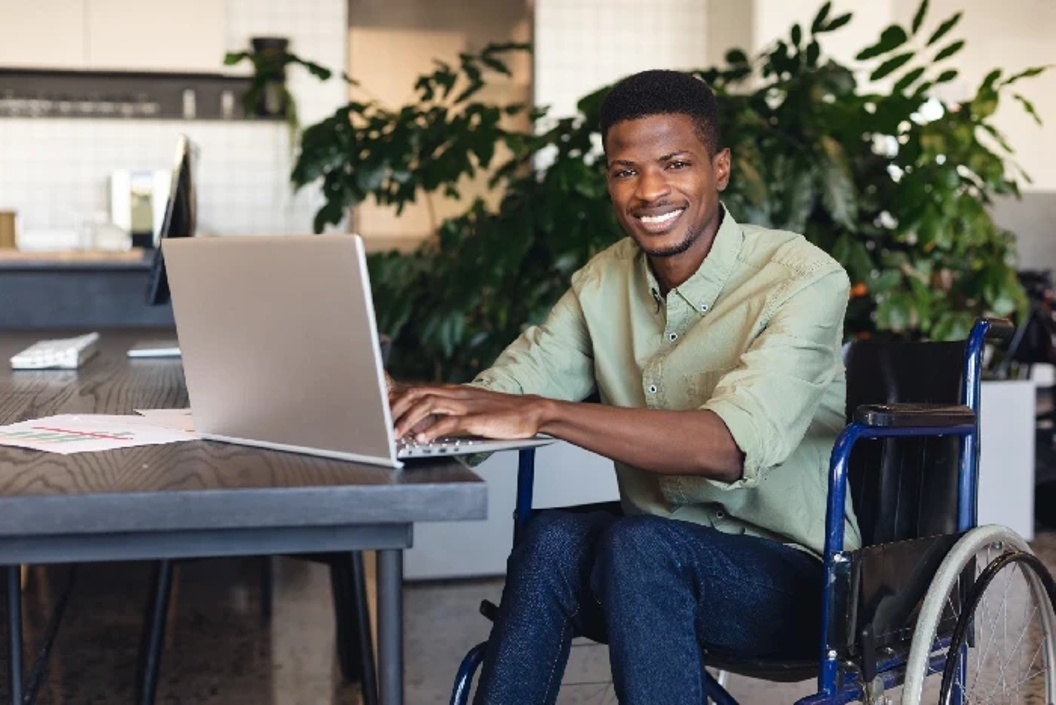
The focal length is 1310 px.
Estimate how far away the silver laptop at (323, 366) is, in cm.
119.5
